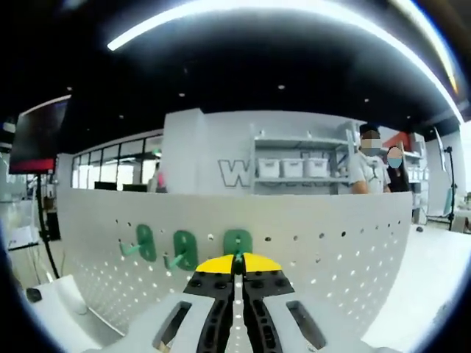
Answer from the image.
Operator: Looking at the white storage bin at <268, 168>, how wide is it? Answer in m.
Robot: 0.274 meters, roughly.
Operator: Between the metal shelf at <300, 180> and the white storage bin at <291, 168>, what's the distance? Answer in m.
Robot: They're about 0.205 meters apart.
